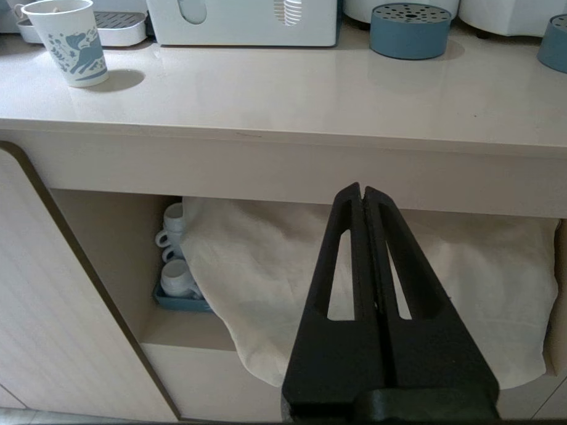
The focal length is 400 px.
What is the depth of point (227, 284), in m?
0.76
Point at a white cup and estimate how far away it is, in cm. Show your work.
Position in the image: (177, 283)
Edge pixels: (168, 262), (184, 297)
Size in pixels = sqrt((184 - 168)^2 + (297 - 262)^2) = 38 px
Physical size ≈ 7.8 cm
Depth = focal length * physical size / size in pixels = 400 * 7.8 / 38 = 82.1 cm
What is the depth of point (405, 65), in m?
0.57
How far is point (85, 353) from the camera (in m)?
0.79
